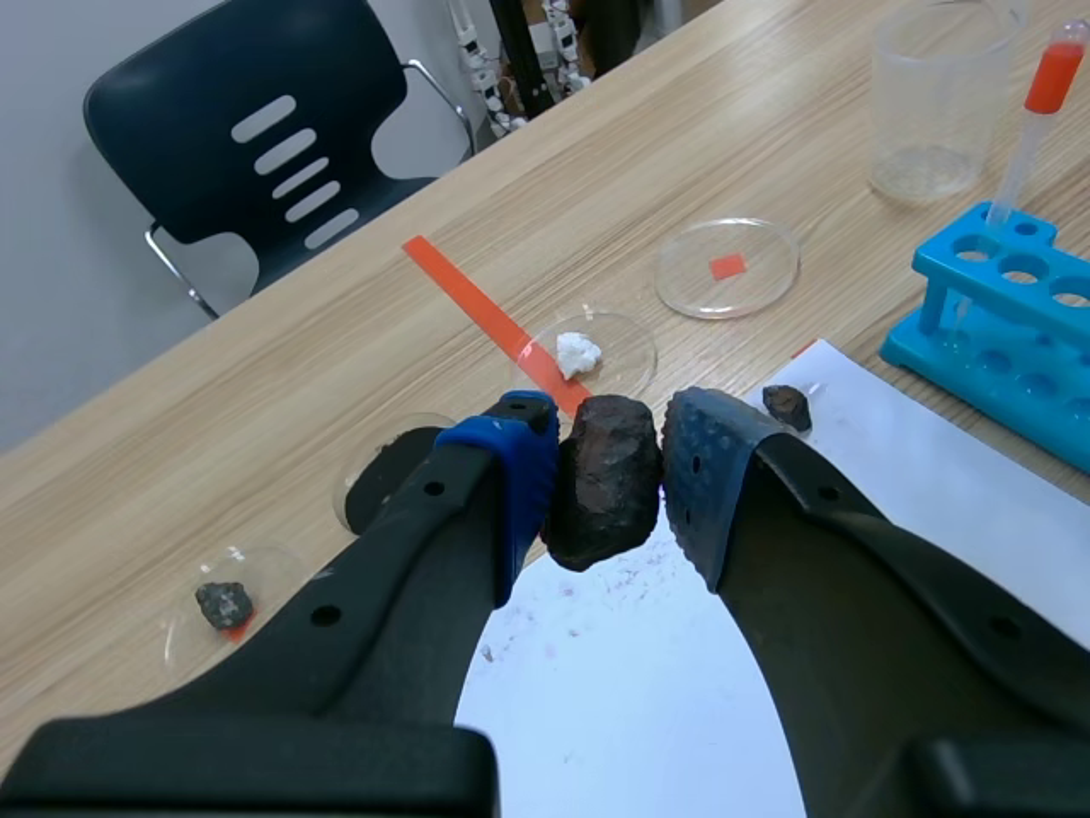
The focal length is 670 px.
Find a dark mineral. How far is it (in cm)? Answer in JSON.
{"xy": [603, 512], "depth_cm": 13.5}
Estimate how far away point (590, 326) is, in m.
0.435
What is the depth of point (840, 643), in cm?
9.0
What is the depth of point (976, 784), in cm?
4.8
